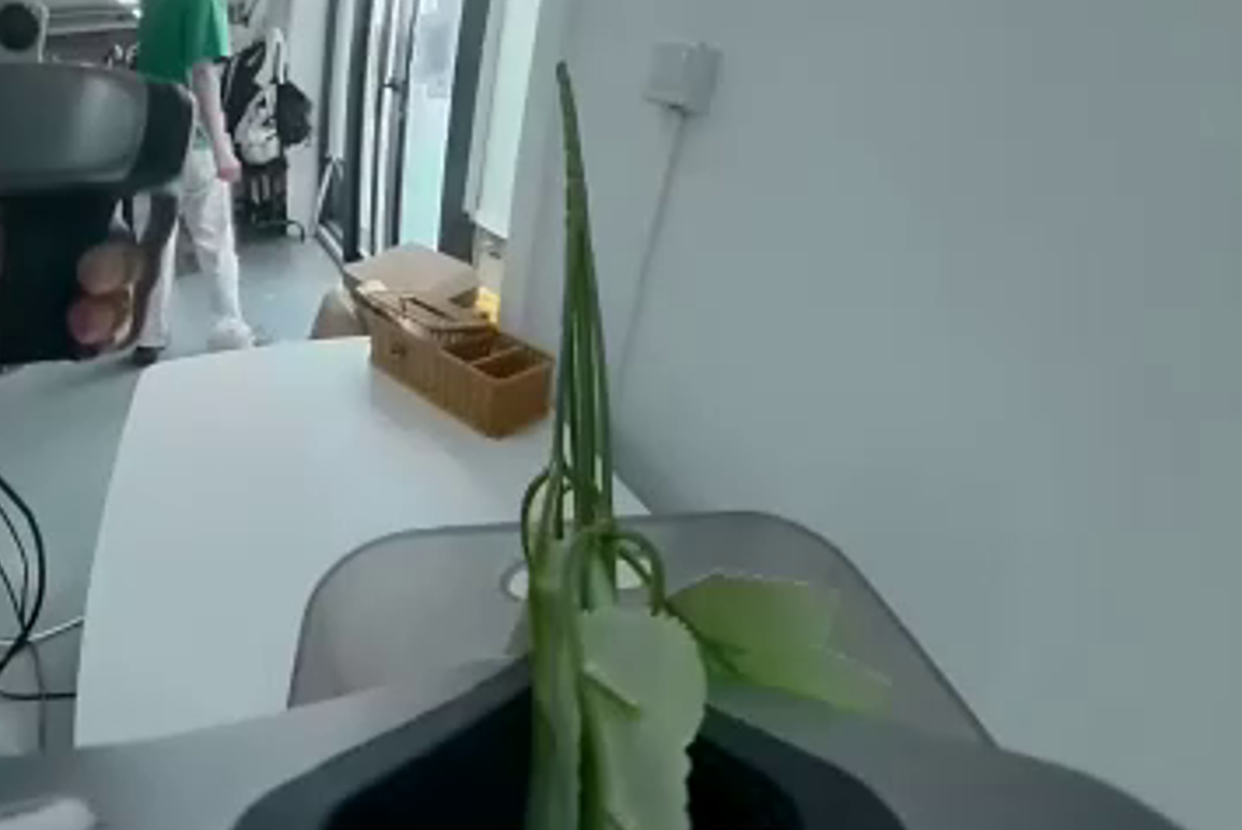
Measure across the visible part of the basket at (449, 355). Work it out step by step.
Physical size ≈ 14.1 cm
Opposite edges: (424, 394), (473, 313)
Apparent size = √((473 - 424)² + (394 - 313)²) = 95 px
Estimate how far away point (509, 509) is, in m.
0.598
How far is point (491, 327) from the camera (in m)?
0.800
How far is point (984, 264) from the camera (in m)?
0.409
